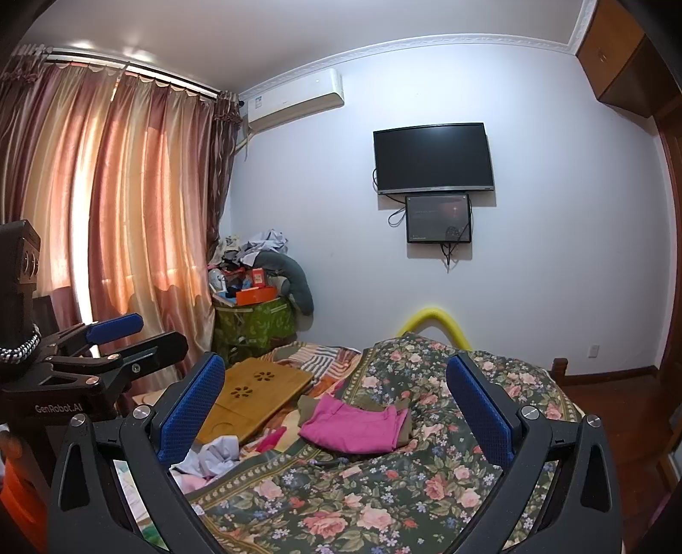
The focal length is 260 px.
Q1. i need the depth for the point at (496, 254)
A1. 1.40 meters

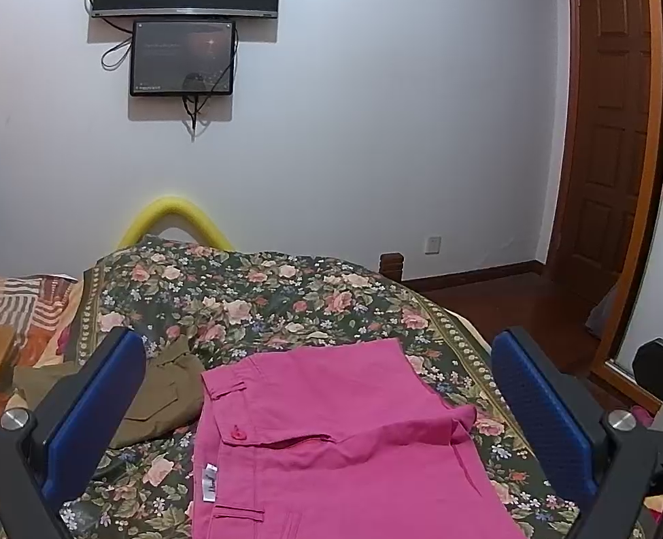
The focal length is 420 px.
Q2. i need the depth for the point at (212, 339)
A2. 0.76 meters

